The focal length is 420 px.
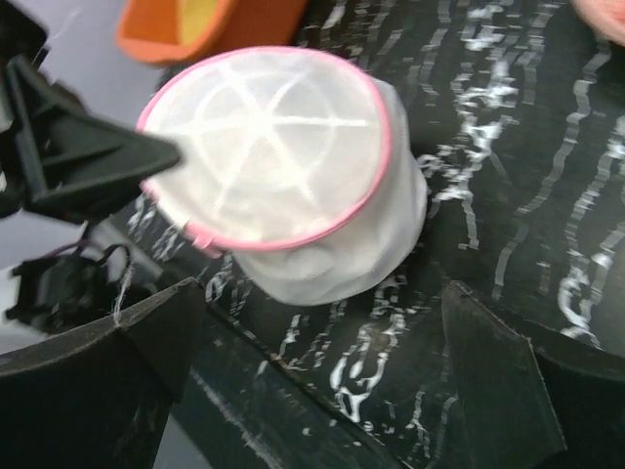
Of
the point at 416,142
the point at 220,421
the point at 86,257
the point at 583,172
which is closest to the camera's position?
the point at 583,172

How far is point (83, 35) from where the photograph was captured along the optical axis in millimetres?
663

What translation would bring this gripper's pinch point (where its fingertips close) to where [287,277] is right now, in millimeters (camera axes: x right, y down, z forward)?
(-19, 9, 128)

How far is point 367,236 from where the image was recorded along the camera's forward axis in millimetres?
271

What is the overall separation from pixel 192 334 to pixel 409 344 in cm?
20.7

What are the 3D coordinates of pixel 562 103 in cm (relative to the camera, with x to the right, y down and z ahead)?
(17.0, -9.0, 27.6)

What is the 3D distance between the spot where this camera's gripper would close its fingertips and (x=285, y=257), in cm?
12.5

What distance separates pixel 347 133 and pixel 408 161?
5.1 cm

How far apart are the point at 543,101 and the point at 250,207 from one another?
214 mm

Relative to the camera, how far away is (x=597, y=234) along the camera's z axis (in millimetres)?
243

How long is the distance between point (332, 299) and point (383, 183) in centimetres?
9.0

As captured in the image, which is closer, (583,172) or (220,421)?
(583,172)

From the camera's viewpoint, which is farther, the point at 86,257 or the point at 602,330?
the point at 86,257

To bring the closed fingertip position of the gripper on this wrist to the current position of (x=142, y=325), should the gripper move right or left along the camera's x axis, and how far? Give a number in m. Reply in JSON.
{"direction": "left", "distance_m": 0.044}

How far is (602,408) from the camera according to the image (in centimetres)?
5.6

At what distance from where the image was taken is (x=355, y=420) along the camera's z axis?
322 millimetres

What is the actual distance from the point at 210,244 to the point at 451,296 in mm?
173

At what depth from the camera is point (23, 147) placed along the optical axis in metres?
0.262

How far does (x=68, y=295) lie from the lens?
44.1 centimetres

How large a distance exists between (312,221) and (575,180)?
0.559 feet

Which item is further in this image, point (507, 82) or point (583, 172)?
point (507, 82)

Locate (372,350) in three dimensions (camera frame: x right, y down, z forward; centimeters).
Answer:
(4.7, 9.0, 32.6)

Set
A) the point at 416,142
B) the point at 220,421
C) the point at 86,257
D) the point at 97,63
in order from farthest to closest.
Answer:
the point at 97,63 → the point at 86,257 → the point at 220,421 → the point at 416,142

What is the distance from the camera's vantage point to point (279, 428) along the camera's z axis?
0.371 m

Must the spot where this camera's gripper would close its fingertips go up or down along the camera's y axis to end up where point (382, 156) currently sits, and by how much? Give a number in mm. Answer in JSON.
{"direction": "up", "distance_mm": 66}

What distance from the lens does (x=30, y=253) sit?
0.725 metres

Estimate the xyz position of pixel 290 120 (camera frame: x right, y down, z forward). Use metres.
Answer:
(-0.013, -0.070, 0.265)
